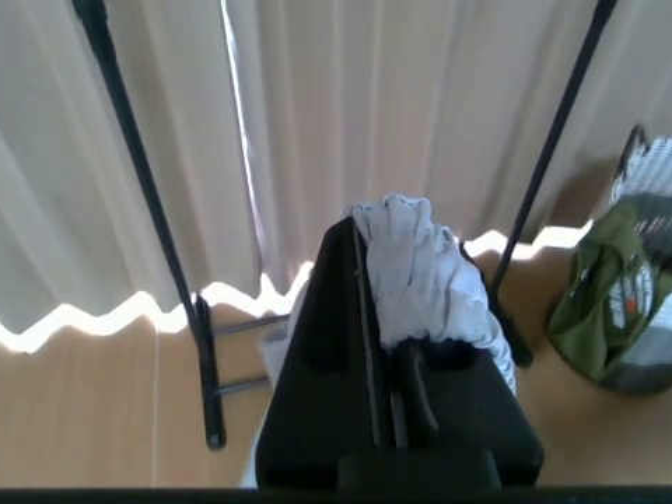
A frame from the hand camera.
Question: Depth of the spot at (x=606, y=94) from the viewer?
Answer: The spot at (x=606, y=94) sits about 102.8 centimeters away.

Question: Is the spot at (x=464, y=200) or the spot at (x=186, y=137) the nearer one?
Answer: It looks like the spot at (x=186, y=137) is nearer.

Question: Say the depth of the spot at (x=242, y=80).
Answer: It's about 78.8 centimeters away.

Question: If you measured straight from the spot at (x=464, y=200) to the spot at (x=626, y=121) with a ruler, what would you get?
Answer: The distance is about 42.4 centimeters.

